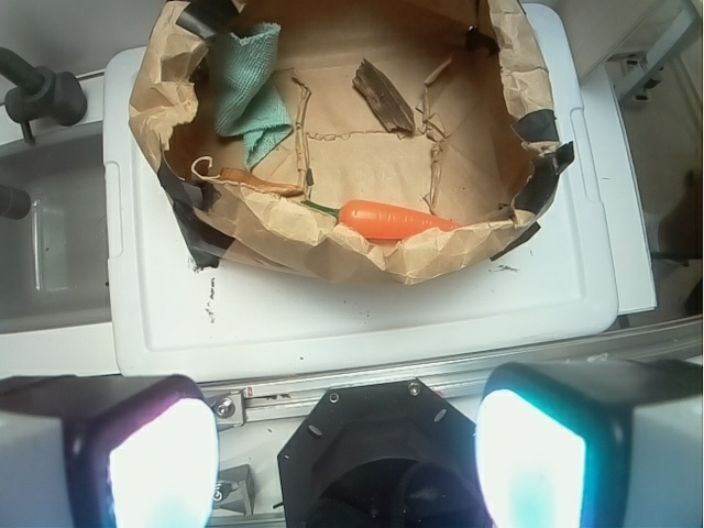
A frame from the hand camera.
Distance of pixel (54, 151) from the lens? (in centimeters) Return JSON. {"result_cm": 30.0}
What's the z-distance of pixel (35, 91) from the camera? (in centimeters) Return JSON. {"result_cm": 27.5}
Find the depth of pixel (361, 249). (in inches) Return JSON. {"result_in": 7.0}
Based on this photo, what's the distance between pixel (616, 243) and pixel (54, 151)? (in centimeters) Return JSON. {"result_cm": 48.9}
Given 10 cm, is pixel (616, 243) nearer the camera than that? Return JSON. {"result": false}
